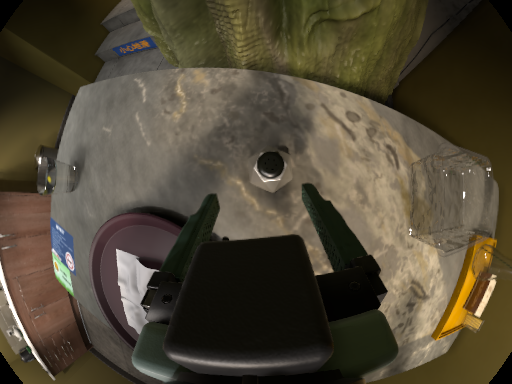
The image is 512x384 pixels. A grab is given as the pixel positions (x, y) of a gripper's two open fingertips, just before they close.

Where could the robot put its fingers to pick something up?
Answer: [[255, 140], [286, 200]]

